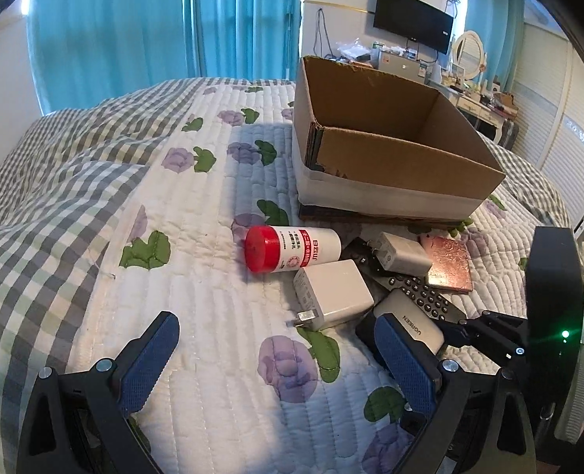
> For this image, determine the depth of the large white charger. Use cm. Roughly is fine.
18
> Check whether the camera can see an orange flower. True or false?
False
> Report the depth value at the open cardboard box @ (387, 151). Use cm. Roughly is fine.
16
> How far into the scene is the spot at pixel (406, 299), counting from the camera in cm? Roughly is fine.
18
> Is it the spot at pixel (79, 333) or the red cap that's farther from the camera?
red cap
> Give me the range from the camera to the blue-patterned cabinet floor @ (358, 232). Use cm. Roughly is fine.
Can't see any blue-patterned cabinet floor
> Give the pixel coordinates of a smaller charger.
(403, 252)
